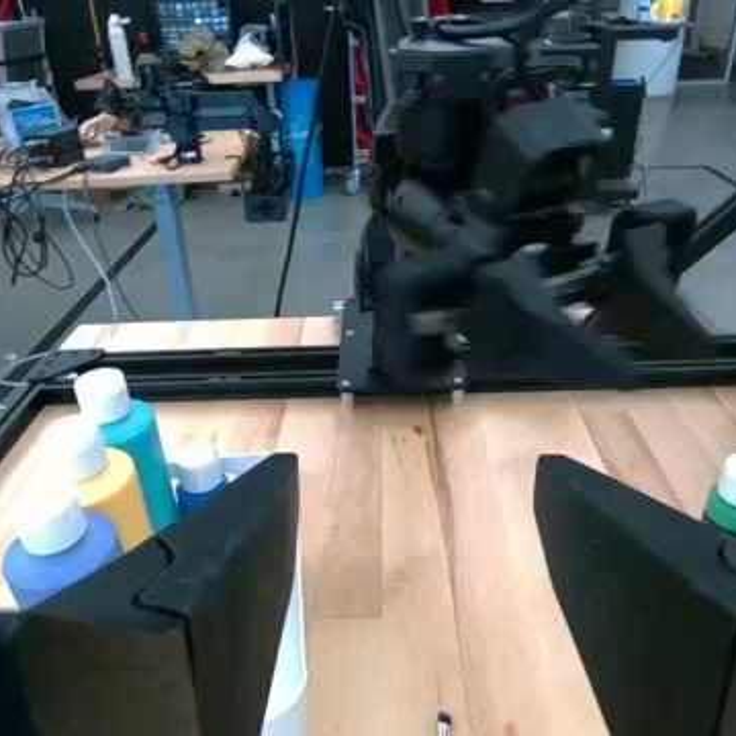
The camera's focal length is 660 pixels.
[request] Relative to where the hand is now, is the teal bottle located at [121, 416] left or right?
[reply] left
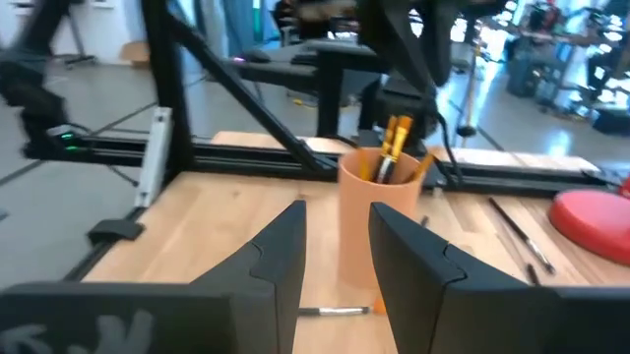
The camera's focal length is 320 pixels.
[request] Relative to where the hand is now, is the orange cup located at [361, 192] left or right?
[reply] right
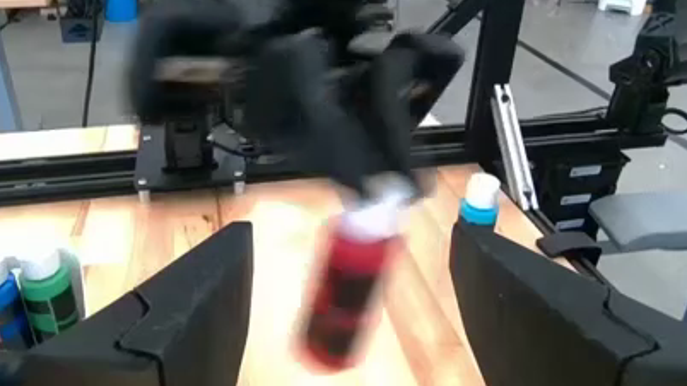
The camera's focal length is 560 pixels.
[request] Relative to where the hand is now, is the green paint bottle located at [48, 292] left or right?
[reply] left
